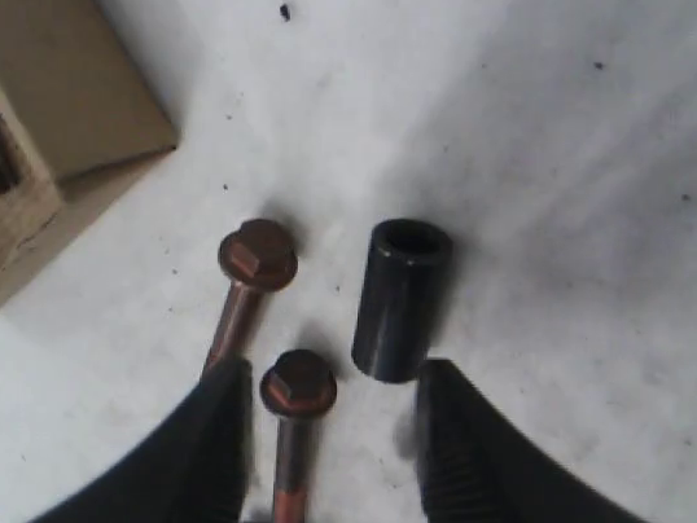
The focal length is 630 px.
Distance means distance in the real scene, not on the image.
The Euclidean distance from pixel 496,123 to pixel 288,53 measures 0.052 m.
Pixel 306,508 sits 0.205 m from the camera.
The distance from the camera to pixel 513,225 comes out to 0.134 m.
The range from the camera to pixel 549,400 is 0.145 m.
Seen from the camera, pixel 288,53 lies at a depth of 0.146 m.
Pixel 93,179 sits 0.151 m from the camera.
